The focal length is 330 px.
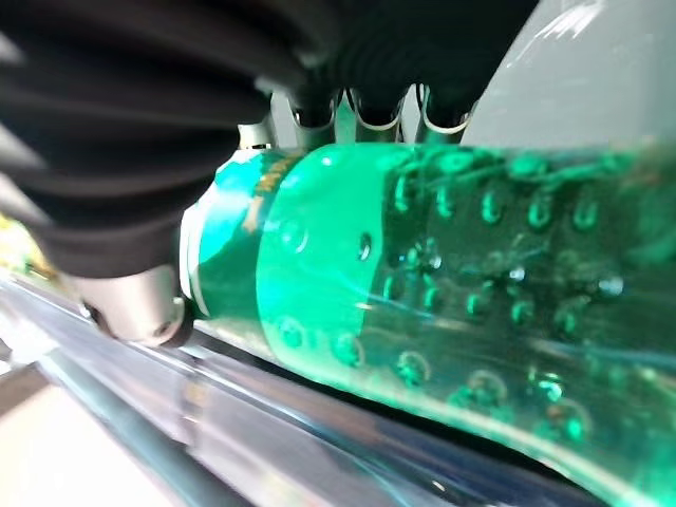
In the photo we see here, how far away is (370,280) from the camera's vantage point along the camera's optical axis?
0.070 meters

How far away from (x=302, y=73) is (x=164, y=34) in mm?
28

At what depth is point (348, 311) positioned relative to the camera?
72 mm

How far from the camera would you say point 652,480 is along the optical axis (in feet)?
0.161

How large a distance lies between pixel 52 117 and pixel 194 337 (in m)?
0.103

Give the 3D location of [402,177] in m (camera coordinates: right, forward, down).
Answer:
(0.017, 0.069, -0.019)

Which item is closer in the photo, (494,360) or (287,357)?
(494,360)

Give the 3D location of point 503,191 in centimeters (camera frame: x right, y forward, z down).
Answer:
(3.3, 6.0, -1.4)

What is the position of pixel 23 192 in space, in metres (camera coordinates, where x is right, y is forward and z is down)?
(-0.048, 0.053, -0.012)

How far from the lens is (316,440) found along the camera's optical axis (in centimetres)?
10.8

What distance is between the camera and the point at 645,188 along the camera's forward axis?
0.165 feet

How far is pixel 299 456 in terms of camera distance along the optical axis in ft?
0.370

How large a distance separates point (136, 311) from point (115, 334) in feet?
0.047

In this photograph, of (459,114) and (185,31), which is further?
(459,114)

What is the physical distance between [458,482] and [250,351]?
6.5cm

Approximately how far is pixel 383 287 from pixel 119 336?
2.97 inches

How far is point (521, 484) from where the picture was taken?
8.0cm

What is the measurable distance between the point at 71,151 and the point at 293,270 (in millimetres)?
46

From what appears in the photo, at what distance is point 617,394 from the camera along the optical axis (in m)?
0.050

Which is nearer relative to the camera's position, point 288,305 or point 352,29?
point 352,29

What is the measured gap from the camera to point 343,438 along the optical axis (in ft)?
0.339
